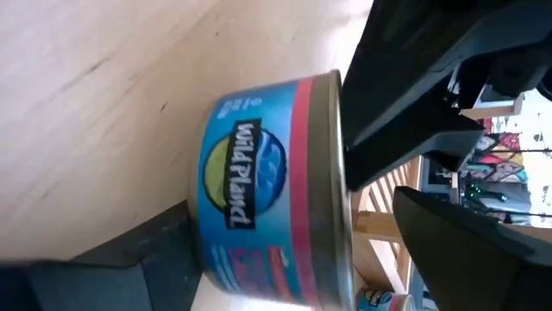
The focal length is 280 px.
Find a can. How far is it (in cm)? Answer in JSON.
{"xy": [269, 193], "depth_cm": 7.5}
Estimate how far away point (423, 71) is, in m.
0.094
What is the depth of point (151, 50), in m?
0.088
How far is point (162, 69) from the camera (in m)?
0.091
